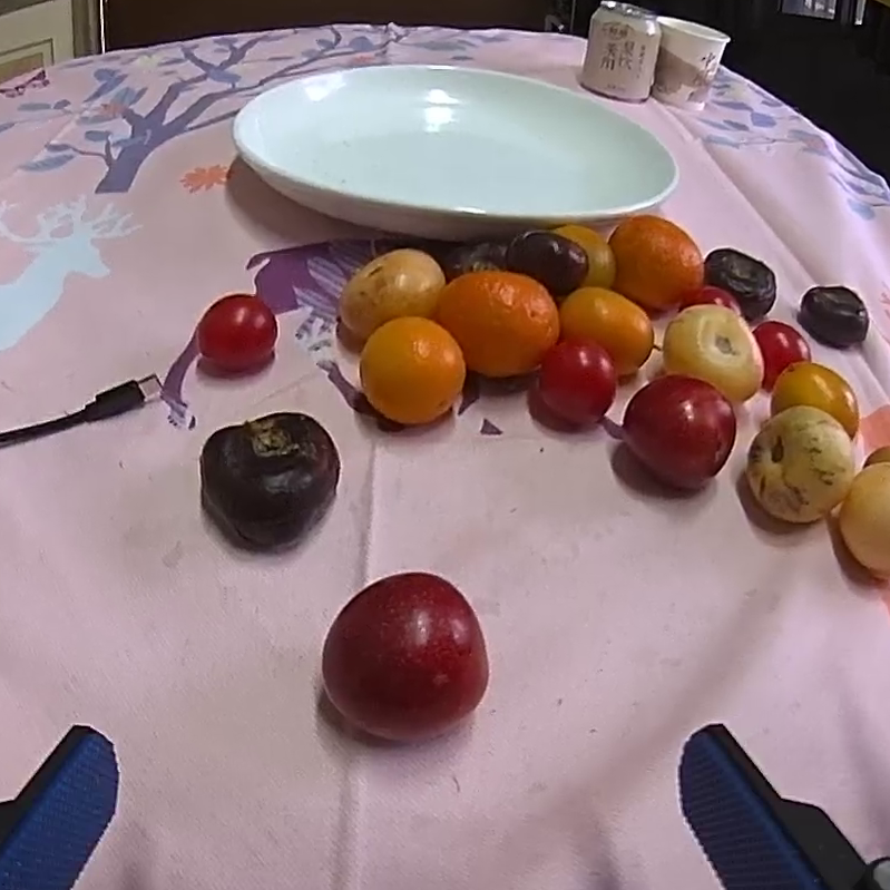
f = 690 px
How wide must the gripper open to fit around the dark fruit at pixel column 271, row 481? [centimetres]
About 4.4 cm.
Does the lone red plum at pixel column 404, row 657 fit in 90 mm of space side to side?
Yep.
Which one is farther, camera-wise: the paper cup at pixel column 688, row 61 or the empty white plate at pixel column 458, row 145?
Probably the paper cup.
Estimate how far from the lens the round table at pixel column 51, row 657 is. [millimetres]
That's 179 mm.
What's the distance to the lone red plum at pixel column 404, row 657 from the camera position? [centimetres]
That's 14.9 cm.
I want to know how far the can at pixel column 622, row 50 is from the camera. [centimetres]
About 46.3 cm.
